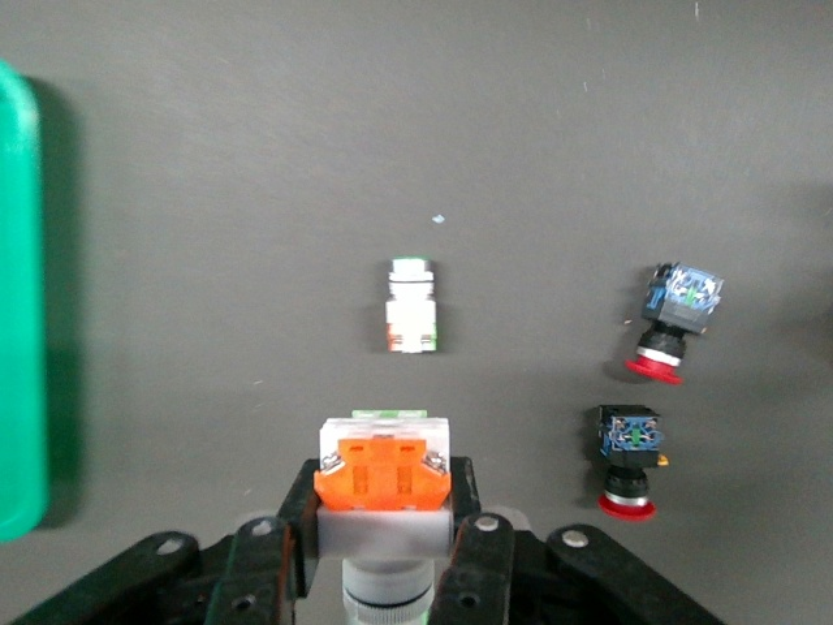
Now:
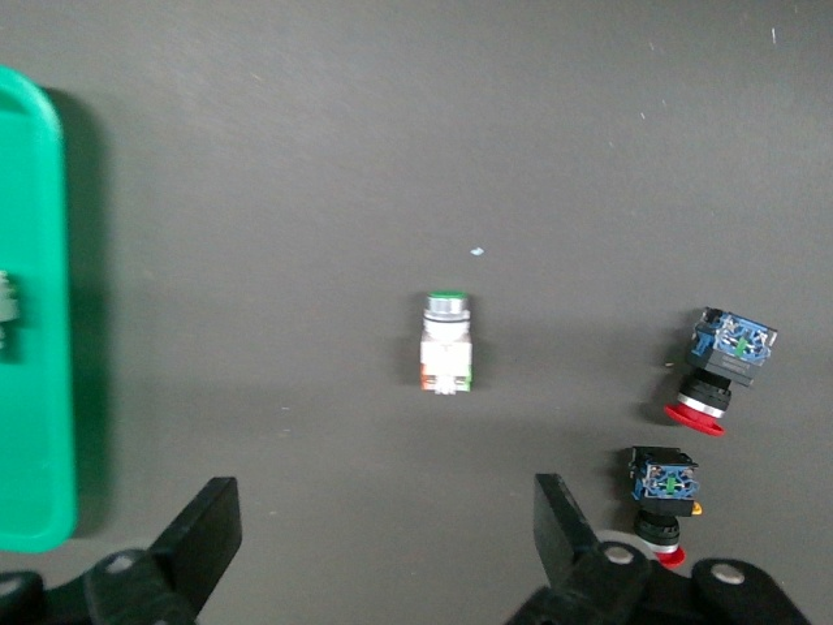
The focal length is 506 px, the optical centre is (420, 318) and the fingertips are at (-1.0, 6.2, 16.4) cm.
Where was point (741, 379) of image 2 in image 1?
[693, 328]
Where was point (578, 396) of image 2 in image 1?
[543, 356]
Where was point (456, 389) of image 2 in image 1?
[423, 348]
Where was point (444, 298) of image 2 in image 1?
[407, 259]
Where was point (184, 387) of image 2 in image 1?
[157, 365]
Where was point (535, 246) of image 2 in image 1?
[493, 212]
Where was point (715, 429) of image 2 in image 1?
[673, 377]
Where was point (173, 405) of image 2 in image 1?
[146, 385]
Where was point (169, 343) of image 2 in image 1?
[142, 321]
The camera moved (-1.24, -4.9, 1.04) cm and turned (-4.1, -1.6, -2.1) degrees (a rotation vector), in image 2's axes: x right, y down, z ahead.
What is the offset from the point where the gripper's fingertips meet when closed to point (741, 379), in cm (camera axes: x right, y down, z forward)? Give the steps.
In image 1: (693, 328)
Lens distortion: small
With the camera's turn undone = (693, 328) rotated by (4.1, 1.6, 2.1) degrees = (712, 302)
Shift in y = 302 - 379 = -77 px
Pixels from centre = 302 - 318 = -16 px
Depth = (focal length * move down - pixels from centre * move ahead) / shift = (506 * (-4.9) - (-16) * 1.04) / (-77) = (-2479.4 - (-16.64)) / (-77) = -2462.76 / (-77) = 32.0 cm
Right of the camera ≈ 20.6 cm
Down from the camera ≈ 3.9 cm
Offset = (right, down, depth) - fingertips = (20.6, 3.9, 32.0) - (-1.0, 6.2, 16.4) = (21.6, -2.3, 15.6) cm
Between the fingers? no
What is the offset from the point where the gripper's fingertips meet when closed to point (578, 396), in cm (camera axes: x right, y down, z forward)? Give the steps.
In image 1: (543, 356)
Lens distortion: small
With the camera's turn undone = (543, 356) rotated by (4.1, 1.6, 2.1) degrees = (557, 325)
Shift in y = 325 - 396 = -71 px
Pixels from centre = 325 - 318 = 7 px
Depth = (focal length * move down - pixels from centre * move ahead) / shift = (506 * (-4.9) - 7 * 1.04) / (-71) = (-2479.4 - 7.28) / (-71) = -2486.68 / (-71) = 35.0 cm
Right of the camera = (x - centre x) * depth / focal length = (578 - 420) * 35.0 / 506 = 10.9 cm
Down from the camera = (y - centre y) * depth / focal length = (396 - 318) * 35.0 / 506 = 5.4 cm
Offset = (right, down, depth) - fingertips = (10.9, 5.4, 35.0) - (-1.0, 6.2, 16.4) = (11.9, -0.8, 18.6) cm
Between the fingers? no
